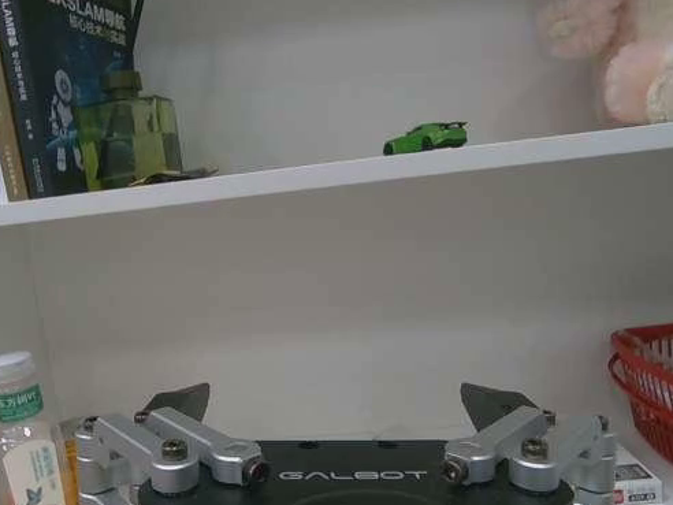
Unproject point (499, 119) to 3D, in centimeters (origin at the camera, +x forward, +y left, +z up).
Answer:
(63.5, -18.8, 15.3)

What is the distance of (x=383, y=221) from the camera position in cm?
65.9

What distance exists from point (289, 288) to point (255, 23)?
0.318 meters

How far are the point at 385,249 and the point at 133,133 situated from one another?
316mm

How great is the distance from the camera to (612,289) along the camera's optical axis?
26.05 inches

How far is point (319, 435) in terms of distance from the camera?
0.703 m

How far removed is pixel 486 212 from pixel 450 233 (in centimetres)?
4.8

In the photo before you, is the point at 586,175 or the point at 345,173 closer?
the point at 345,173

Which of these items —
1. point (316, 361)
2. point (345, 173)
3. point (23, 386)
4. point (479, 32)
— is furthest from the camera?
point (316, 361)

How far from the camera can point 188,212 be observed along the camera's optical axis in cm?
66.8

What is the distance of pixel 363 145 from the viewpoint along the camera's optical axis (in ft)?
2.119

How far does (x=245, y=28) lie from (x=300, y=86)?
9.3cm

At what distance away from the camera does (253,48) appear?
0.635 meters

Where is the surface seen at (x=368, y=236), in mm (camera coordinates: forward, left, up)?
(663, -38, 20)

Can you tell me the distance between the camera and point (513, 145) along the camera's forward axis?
1.333 ft

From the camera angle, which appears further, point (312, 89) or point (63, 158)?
point (312, 89)

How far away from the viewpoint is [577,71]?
62.3cm
